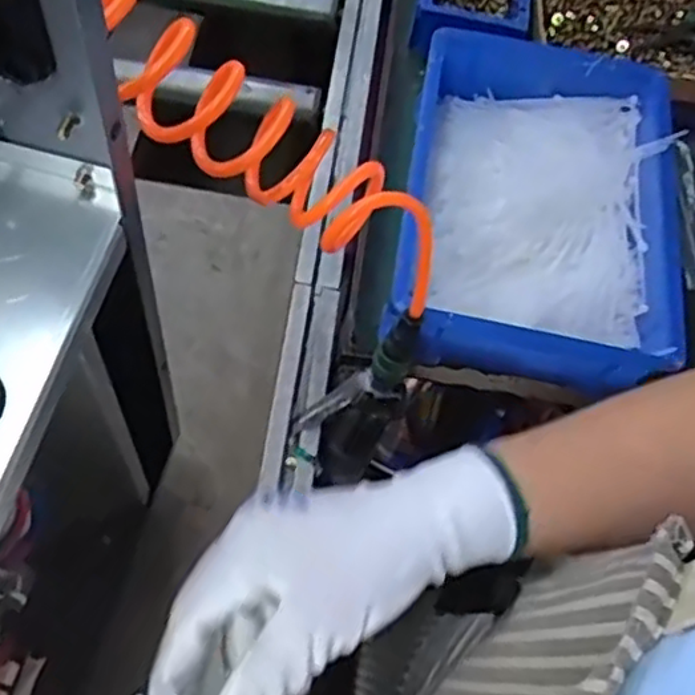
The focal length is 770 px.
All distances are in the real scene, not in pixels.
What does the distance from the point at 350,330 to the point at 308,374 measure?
0.050m

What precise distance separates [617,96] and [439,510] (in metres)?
0.493

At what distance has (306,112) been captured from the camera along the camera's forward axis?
758 mm

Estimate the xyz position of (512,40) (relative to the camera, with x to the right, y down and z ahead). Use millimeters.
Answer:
(145, -272, 670)

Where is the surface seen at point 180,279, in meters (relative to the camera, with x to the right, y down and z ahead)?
(-0.142, -0.058, 0.645)

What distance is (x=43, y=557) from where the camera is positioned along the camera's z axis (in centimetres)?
50.7

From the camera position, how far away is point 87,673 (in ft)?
1.667

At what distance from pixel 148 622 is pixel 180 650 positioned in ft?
0.741

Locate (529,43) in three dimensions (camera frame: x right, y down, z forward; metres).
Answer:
(0.161, -0.270, 0.672)

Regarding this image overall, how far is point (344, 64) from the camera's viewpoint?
76.8 cm

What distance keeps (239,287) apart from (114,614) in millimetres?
262

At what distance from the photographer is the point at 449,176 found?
64.0cm

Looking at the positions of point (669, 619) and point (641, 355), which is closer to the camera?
point (669, 619)

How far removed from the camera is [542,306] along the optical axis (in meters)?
0.614

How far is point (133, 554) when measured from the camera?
0.542m

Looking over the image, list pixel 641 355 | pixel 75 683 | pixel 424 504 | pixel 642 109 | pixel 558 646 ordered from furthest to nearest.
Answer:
pixel 642 109
pixel 641 355
pixel 75 683
pixel 424 504
pixel 558 646

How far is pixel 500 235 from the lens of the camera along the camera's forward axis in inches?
24.74

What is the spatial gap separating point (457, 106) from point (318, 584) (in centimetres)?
50.5

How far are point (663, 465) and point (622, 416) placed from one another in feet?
0.093

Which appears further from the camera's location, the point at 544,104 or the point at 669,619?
the point at 544,104

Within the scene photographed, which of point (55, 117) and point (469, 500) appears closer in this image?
point (55, 117)

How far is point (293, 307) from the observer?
642 mm

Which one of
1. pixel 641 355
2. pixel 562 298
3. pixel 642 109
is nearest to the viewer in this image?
pixel 641 355
